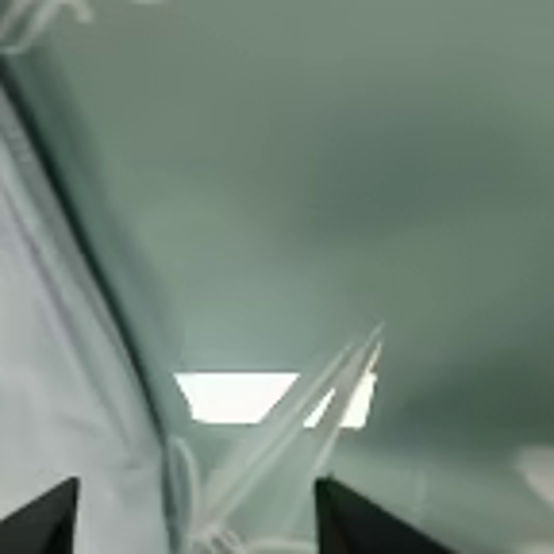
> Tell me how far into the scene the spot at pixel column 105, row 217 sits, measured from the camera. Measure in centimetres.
17.5 cm
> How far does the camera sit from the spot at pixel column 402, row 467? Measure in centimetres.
16.7 cm
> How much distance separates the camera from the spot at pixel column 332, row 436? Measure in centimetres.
17.2 cm
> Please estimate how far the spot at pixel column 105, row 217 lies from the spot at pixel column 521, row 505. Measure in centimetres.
9.4 cm
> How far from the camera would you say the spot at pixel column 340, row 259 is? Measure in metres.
0.151 m
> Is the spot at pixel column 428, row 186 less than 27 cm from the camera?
yes
